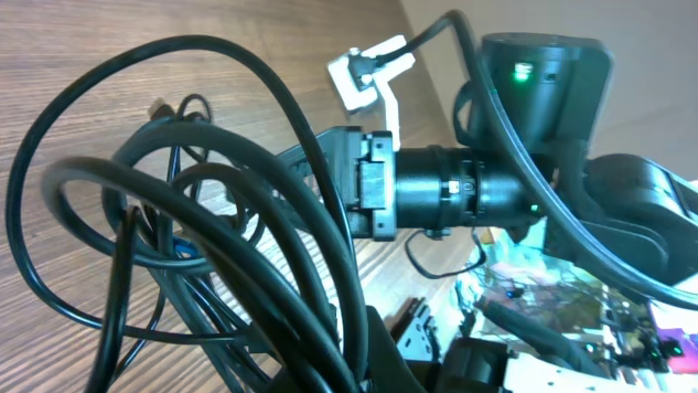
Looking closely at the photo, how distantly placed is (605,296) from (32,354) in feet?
8.324

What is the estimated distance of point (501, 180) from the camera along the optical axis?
0.226 metres

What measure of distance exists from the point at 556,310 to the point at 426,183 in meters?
2.369

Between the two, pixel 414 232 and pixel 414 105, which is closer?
pixel 414 232

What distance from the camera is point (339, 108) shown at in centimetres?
52.4

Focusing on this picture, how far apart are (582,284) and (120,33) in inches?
100.39

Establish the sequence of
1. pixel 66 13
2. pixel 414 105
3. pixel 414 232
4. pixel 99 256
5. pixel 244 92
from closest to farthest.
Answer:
pixel 99 256, pixel 66 13, pixel 244 92, pixel 414 232, pixel 414 105

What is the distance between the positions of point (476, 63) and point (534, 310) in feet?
8.052

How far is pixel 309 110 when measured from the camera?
47.2cm

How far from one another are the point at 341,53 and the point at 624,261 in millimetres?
479

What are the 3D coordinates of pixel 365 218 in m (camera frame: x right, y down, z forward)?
(0.010, 0.013, 0.211)

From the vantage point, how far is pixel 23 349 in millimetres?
221

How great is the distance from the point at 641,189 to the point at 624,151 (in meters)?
0.612

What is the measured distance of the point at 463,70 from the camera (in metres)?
0.780

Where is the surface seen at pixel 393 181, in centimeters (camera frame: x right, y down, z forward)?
(2.5, -0.9, 20.6)

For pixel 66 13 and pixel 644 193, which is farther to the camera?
pixel 66 13

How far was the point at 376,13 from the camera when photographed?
68.3cm

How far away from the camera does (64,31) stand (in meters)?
0.278

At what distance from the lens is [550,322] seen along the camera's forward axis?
2.103 metres

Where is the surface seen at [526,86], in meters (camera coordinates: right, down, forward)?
(0.098, -0.061, 0.196)

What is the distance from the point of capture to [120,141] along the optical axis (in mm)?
290

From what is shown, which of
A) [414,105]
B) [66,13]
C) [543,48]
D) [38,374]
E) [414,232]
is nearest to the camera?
[543,48]

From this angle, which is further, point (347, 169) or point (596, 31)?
point (596, 31)
